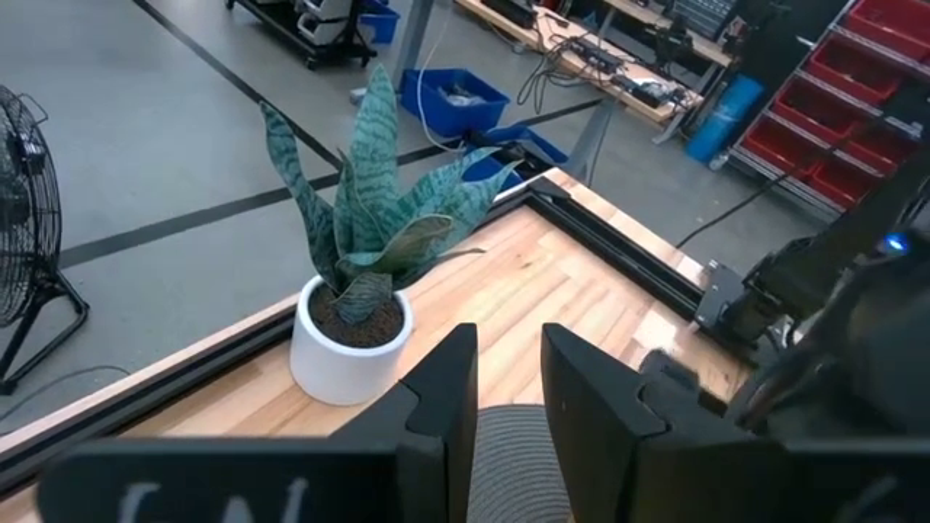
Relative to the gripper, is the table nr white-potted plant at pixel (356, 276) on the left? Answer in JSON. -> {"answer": true}
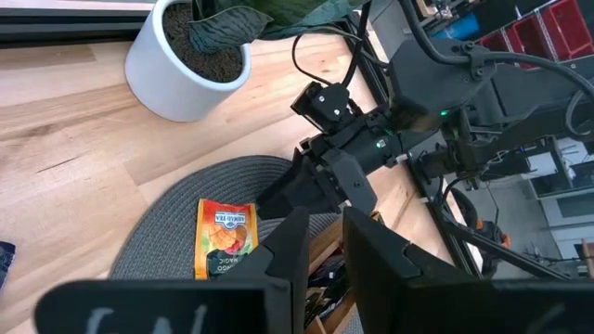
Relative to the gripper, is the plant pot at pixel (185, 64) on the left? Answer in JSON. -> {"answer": true}
